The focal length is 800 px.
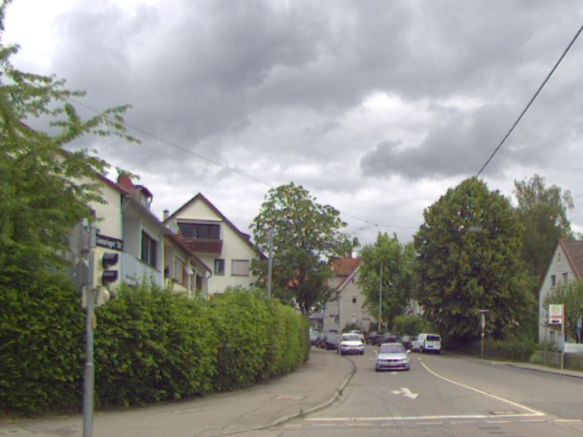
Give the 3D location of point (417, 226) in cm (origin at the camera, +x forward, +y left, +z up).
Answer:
(7531, -1194, -67)

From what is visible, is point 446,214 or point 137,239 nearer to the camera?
point 137,239

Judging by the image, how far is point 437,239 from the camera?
73.9 meters

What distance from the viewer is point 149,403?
1845cm

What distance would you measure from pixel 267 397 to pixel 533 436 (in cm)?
916

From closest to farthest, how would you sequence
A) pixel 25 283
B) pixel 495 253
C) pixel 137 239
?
pixel 25 283
pixel 137 239
pixel 495 253

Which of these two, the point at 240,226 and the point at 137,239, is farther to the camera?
the point at 240,226

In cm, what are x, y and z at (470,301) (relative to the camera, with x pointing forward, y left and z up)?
(6979, -1589, -704)

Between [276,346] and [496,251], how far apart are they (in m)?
45.4

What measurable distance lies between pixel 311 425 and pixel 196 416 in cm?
259

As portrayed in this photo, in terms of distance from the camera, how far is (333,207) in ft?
209

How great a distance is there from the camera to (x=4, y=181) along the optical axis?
17129 millimetres

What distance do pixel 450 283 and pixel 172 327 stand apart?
2241 inches

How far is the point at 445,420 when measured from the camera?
590 inches

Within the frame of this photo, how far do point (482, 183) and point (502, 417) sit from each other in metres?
61.7

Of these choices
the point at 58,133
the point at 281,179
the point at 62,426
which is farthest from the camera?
the point at 281,179

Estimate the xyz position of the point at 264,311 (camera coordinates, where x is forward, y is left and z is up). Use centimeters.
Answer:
(2558, 83, -287)

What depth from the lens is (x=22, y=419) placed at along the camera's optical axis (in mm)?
15522

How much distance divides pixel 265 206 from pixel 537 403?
4680 cm

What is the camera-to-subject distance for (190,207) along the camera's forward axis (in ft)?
219

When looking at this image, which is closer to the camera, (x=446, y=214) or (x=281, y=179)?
(x=281, y=179)

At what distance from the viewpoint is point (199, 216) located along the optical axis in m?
66.9

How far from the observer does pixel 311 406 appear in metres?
18.6
